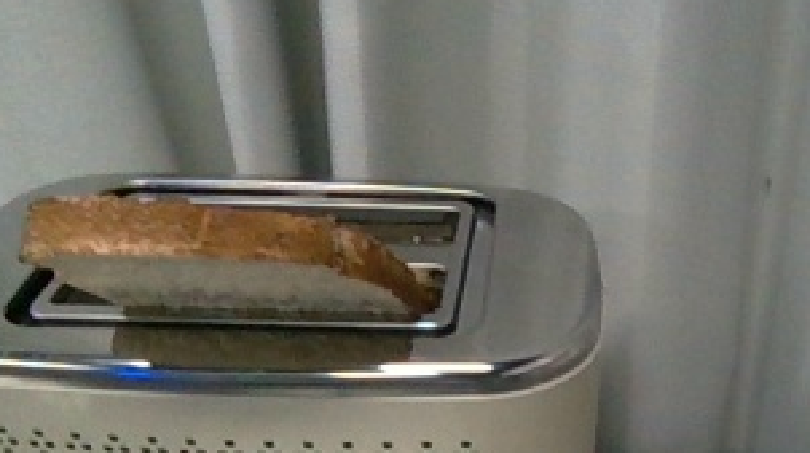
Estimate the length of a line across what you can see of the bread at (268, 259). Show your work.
Actual size: about 11.0 cm
Edges: (22, 249), (405, 266)
Size in the image = sqrt((405 - 22)^2 + (266 - 249)^2) = 383 px
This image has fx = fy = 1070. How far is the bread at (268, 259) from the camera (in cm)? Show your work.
Distance from the camera = focal length * actual size / size in the image = 1070 * 11.0 / 383 = 30.7 cm
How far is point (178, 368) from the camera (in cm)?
34.9
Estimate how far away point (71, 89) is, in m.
0.497
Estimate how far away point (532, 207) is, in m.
0.458
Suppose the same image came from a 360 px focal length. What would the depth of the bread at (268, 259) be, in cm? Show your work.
Distance from the camera = focal length * actual size / size in the image = 360 * 11.0 / 383 = 10.3 cm
